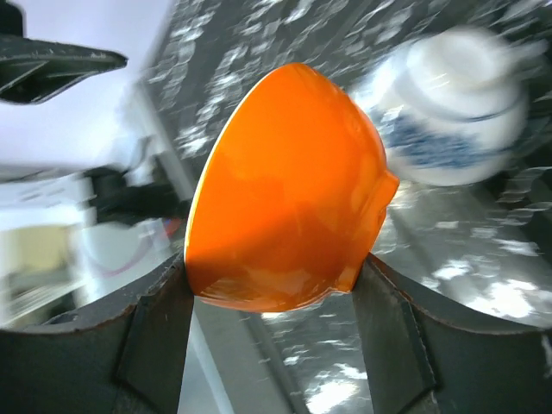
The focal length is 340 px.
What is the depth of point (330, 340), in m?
0.38
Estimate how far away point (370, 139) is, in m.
0.12
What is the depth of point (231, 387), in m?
0.49
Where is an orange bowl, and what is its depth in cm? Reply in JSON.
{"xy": [296, 190], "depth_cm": 10.8}
